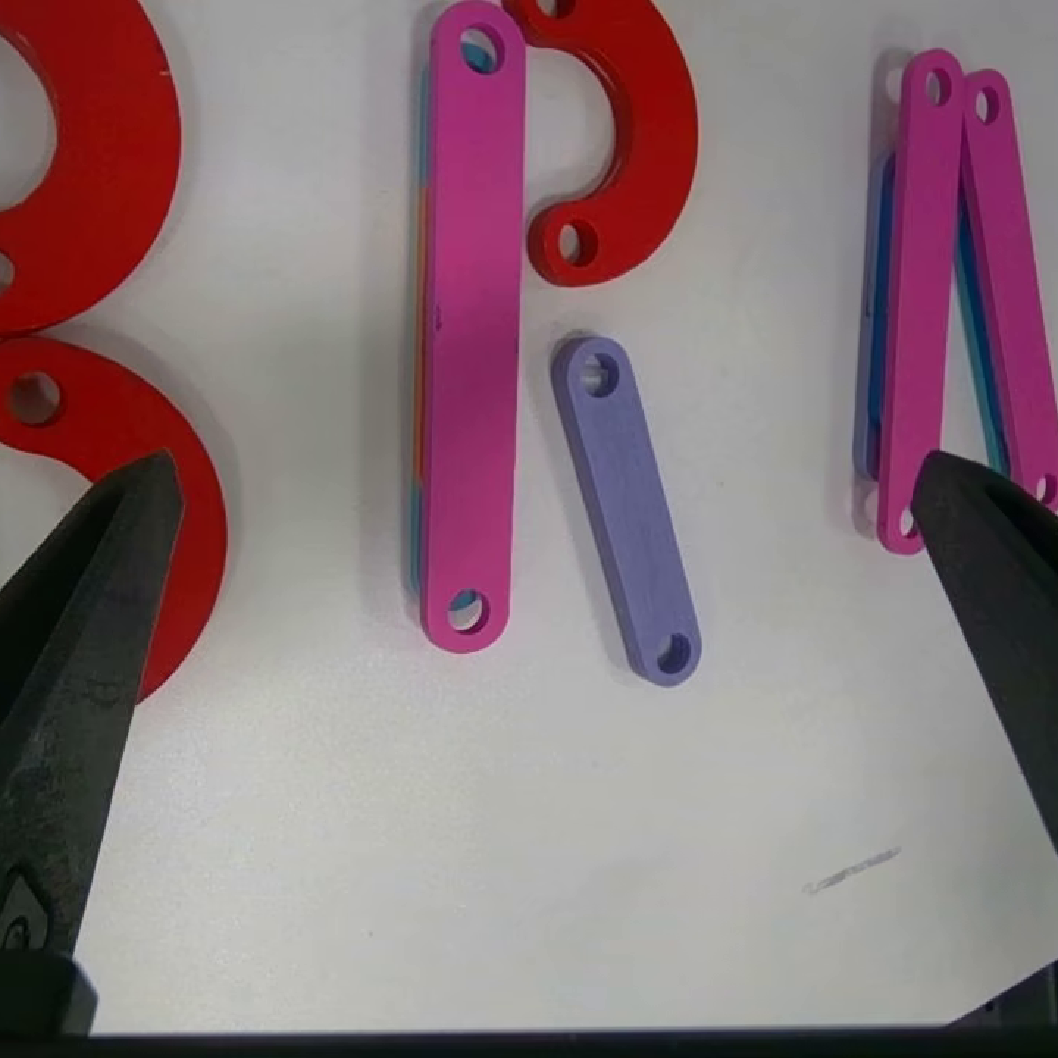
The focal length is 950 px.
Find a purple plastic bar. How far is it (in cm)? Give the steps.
Pixel: (597, 387)
Endpoints: (583, 338), (670, 685)
Span in pixels = √((670 − 583)² + (685 − 338)²) = 358 px
Physical span ≈ 8.6 cm
Depth = focal length × physical span ÷ span in pixels = 950 × 8.6 ÷ 358 = 22.8 cm
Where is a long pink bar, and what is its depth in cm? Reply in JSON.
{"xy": [989, 156], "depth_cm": 25.4}
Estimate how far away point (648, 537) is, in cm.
22.3
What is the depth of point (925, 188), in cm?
24.5
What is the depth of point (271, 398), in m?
0.187
